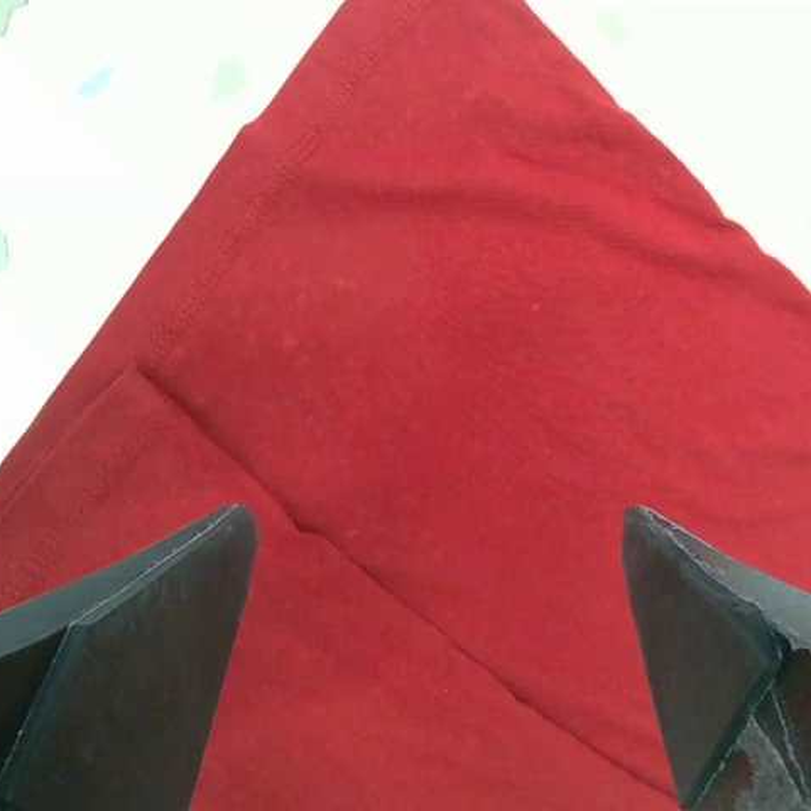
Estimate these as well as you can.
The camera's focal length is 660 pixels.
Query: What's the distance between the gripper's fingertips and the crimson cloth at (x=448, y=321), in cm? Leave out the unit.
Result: 15.0
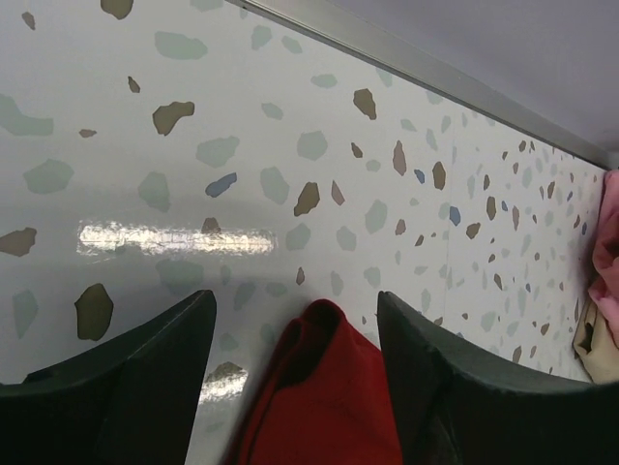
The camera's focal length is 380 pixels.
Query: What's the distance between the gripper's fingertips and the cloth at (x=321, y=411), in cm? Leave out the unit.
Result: 7.0
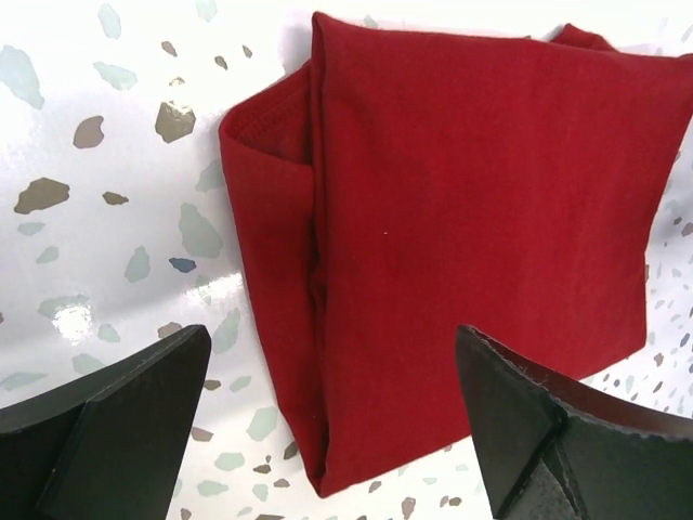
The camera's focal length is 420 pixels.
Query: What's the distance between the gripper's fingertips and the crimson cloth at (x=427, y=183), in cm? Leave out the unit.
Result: 8.3
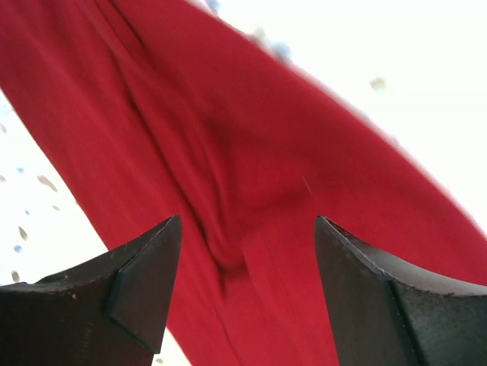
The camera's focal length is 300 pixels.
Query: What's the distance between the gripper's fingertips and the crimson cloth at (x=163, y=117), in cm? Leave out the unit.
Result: 13.5
